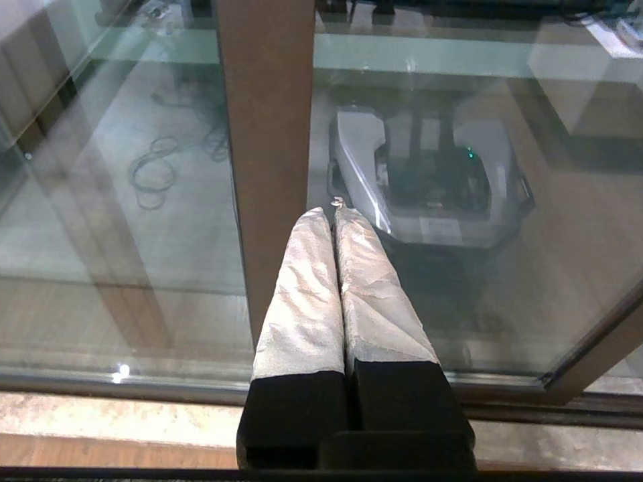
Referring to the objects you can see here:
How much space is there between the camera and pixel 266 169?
20.6 cm

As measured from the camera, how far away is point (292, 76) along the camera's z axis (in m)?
0.167

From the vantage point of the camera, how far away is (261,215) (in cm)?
23.3

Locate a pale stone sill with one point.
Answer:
(62,416)

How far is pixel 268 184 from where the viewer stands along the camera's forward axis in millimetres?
213

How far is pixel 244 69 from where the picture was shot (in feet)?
0.536

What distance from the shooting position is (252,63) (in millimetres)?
162

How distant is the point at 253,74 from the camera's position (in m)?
0.166

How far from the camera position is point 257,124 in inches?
7.24
